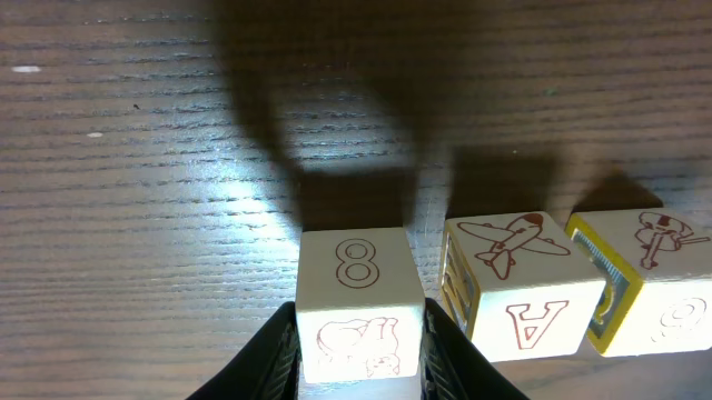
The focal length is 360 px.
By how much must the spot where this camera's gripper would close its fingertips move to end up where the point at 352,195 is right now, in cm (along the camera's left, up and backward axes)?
(0.0, 3.6, -0.5)

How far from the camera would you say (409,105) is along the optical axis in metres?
0.088

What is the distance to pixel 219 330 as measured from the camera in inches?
4.93

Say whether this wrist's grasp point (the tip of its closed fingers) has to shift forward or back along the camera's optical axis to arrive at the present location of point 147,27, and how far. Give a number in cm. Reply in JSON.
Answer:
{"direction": "back", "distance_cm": 2.0}

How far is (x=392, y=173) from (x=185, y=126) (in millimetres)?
53

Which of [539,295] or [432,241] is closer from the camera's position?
[539,295]

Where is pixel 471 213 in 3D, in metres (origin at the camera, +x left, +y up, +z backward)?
(-0.035, -0.005, -0.106)

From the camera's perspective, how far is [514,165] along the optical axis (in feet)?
0.322

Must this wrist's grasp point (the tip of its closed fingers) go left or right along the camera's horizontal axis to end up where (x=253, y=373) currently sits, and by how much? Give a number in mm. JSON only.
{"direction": "left", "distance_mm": 16}

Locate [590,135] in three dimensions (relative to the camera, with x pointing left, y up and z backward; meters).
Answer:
(-0.063, 0.017, -0.095)

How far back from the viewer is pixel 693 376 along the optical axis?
0.162 m

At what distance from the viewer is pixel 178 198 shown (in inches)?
3.81

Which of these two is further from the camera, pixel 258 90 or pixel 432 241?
pixel 432 241

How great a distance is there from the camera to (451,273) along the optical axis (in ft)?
0.340

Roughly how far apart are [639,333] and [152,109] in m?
0.134

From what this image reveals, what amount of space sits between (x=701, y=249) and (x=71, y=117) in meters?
0.159

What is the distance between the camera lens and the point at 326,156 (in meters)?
0.093

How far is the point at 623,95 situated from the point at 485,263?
5.5cm

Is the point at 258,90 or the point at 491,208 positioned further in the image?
the point at 491,208

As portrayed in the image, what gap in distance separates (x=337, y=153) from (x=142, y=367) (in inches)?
4.44

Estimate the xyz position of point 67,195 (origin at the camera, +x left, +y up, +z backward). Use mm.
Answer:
(75, 1, -94)

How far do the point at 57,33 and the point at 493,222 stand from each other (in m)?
0.113

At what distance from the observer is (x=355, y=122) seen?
0.292 ft

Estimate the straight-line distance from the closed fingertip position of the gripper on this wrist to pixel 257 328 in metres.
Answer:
0.047

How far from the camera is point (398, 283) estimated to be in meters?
0.086
